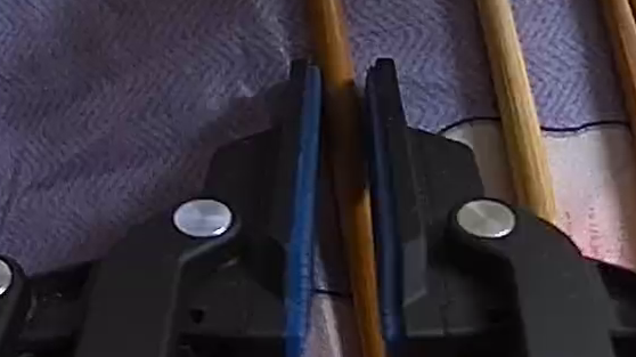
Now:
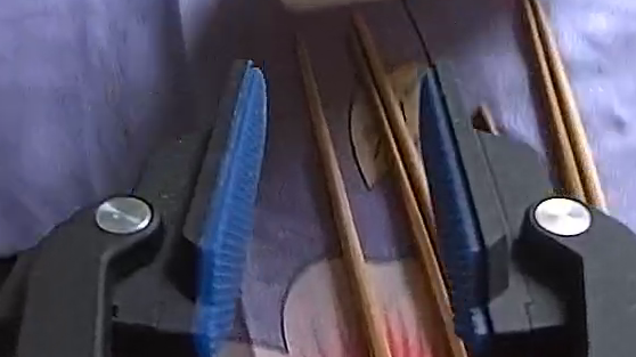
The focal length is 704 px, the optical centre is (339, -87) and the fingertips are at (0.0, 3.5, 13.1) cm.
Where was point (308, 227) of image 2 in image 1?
[436, 65]
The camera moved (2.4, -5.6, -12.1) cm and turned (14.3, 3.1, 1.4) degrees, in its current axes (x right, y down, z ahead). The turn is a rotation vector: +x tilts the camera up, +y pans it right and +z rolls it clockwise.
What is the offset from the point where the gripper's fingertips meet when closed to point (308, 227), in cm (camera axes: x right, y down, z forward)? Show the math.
Same point in image 1: (436, 65)
Lens distortion: large, but it mostly cancels out here
Corrected for the turn = (436, 65) rotated by (-14.3, -3.1, -1.4) degrees = (411, 260)
Shift in x = 411 - 308 = 103 px
Pixels from centre = 411 - 339 = 72 px
Depth = (focal length * move right - pixels from centre * move ahead) / shift = (704 * 2.4 - 72 * (-12.1)) / 103 = (1689.6 - (-871.2)) / 103 = 2560.8 / 103 = 24.9 cm
Right of the camera: about -1.2 cm
Down from the camera: about 12.0 cm
Offset = (right, down, depth) - fingertips = (-1.2, 12.0, 24.9) - (0.0, 3.5, 13.1) = (-1.2, 8.5, 11.8) cm
Would the fingertips close on that exact spot? no
